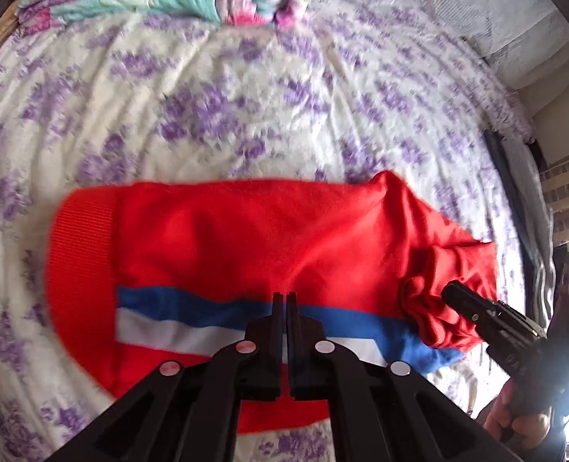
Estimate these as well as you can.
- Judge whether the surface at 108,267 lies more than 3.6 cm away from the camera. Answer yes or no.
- Yes.
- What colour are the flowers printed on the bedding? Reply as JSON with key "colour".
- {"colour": "purple"}
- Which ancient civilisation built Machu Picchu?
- Machu Picchu was built by the Inca.
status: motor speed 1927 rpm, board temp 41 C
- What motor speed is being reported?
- 1927 rpm
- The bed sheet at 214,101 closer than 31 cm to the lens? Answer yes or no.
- Yes.
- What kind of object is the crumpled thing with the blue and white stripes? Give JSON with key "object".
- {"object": "garment"}
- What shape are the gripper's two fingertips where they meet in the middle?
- They are long, narrow and straight-sided.
